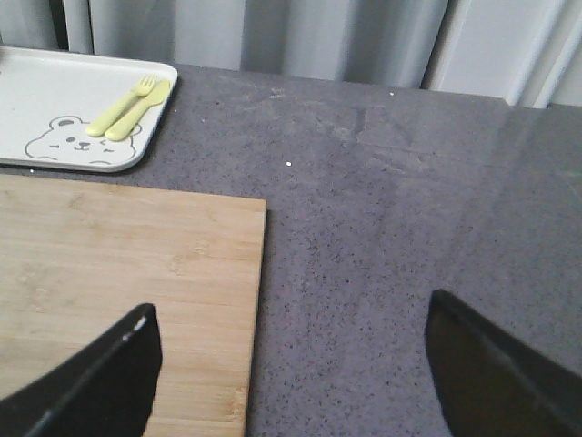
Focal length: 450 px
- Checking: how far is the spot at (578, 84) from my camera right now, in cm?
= 71.6
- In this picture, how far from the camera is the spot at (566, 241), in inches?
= 18.6
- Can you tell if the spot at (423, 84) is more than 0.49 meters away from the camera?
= yes
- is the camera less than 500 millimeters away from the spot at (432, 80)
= no
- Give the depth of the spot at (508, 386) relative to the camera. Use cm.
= 7.7
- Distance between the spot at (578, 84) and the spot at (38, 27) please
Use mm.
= 840
